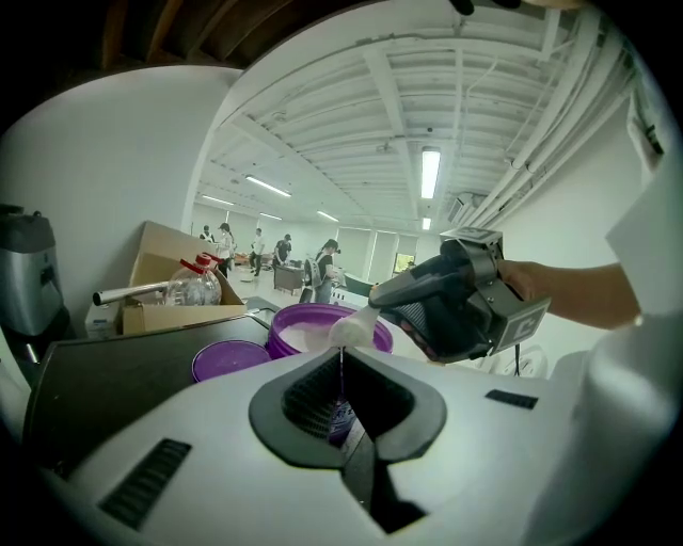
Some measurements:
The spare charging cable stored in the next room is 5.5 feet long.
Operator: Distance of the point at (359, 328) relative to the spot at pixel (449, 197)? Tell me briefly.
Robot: My estimate is 361 cm.
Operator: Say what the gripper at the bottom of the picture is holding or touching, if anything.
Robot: The gripper at the bottom does not appear to be holding anything.
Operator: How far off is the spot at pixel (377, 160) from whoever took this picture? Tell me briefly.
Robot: It's 216 cm away.
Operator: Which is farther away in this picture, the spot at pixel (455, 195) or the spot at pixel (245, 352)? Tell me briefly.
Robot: The spot at pixel (455, 195) is deeper.
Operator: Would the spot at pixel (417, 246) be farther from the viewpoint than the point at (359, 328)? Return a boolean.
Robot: true
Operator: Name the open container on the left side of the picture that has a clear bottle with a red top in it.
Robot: A cardboard box
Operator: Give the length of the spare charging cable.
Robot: 5.5 feet
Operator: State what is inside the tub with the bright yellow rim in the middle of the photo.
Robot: The tub's rim is purple, not yellow; it holds something white.
